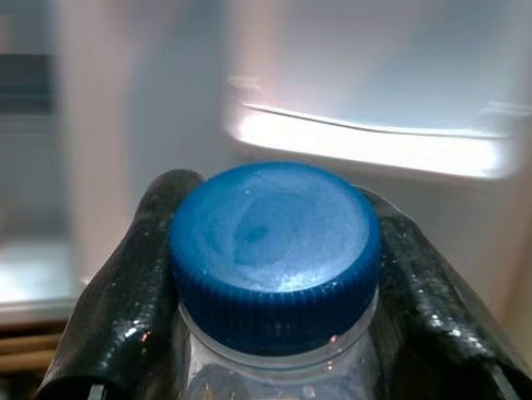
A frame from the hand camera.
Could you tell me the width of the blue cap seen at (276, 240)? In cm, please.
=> 2.9 cm.
